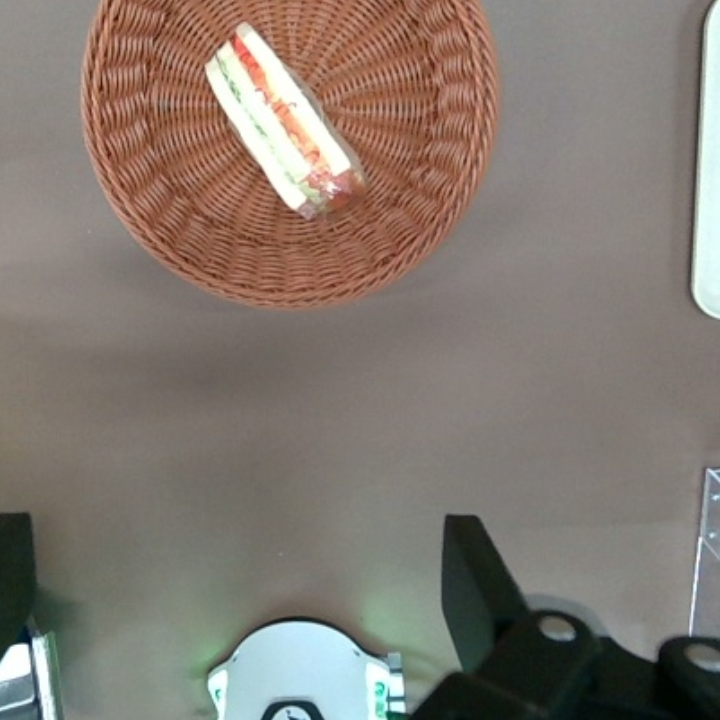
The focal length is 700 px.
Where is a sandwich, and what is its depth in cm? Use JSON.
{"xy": [282, 122], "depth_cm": 44.7}
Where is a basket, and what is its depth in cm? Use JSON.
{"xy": [149, 203], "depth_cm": 53.0}
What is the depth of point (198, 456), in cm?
64.5
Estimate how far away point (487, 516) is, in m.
0.657
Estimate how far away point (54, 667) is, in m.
0.713
